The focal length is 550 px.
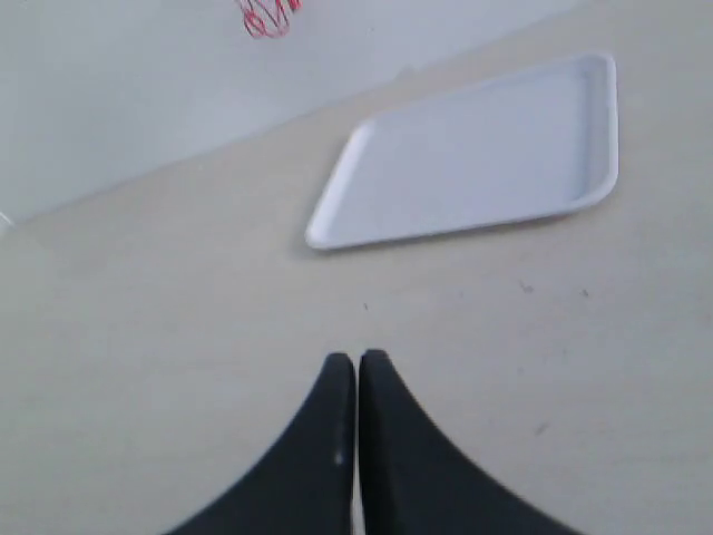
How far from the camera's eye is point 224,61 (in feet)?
2.31

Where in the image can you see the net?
[269,17]

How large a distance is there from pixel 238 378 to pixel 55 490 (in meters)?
0.17

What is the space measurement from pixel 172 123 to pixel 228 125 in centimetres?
8.7

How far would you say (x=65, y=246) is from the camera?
2.695 feet

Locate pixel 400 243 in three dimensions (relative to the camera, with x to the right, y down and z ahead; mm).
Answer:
(37, -2, 448)

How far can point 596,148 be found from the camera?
0.41m

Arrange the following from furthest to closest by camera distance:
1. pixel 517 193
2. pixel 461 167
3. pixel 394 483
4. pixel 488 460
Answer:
pixel 461 167 → pixel 517 193 → pixel 488 460 → pixel 394 483

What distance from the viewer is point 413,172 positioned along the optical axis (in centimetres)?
51.2

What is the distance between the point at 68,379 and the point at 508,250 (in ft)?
1.44

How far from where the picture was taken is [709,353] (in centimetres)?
27.3

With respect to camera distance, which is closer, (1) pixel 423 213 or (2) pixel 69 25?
(1) pixel 423 213

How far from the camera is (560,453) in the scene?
0.27 meters

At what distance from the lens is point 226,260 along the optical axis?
56.5 centimetres

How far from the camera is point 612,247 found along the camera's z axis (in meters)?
0.35

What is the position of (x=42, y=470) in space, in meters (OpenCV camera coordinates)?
(-0.260, 0.188, 0.461)

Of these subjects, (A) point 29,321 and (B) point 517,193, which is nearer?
(B) point 517,193

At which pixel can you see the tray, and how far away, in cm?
[479, 156], 47.9 cm

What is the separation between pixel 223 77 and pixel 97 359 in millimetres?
382
